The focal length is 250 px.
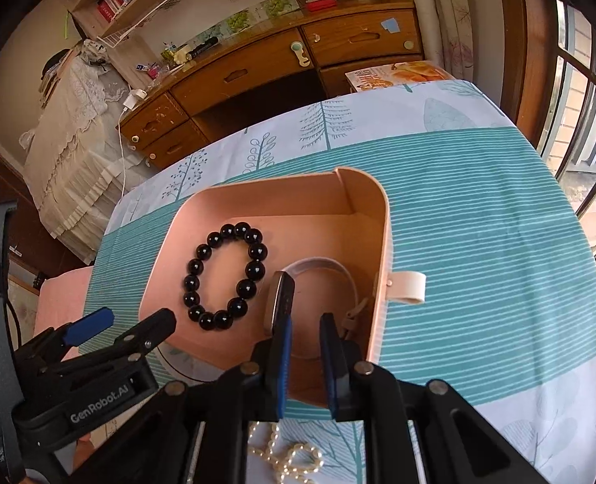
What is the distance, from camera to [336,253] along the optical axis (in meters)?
0.17

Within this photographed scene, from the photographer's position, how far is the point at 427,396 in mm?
57

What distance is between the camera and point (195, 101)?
2.373 feet

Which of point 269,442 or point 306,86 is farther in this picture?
point 306,86

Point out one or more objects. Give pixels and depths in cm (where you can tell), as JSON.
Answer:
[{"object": "watch", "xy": [282, 297], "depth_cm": 15.2}, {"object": "pink box", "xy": [272, 185], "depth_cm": 17.6}, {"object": "black bead bracelet", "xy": [256, 270]}, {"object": "pearl necklace", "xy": [288, 462]}]

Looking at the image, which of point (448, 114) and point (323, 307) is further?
point (448, 114)

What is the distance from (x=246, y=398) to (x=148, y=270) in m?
0.25

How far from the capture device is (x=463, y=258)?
137 millimetres

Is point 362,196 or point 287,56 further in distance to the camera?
point 287,56

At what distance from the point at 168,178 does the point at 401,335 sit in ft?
1.26

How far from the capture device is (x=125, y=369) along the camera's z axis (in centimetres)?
7.9

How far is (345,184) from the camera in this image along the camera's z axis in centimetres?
15.5

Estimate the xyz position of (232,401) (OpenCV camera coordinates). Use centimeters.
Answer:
(-2.0, 4.7, 6.0)

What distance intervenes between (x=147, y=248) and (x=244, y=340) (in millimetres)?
208

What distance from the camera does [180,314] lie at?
187mm

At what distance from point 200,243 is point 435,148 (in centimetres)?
23.2

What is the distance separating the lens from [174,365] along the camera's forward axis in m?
0.18

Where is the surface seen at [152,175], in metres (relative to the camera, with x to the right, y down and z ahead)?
(-0.737, -0.345, 1.057)
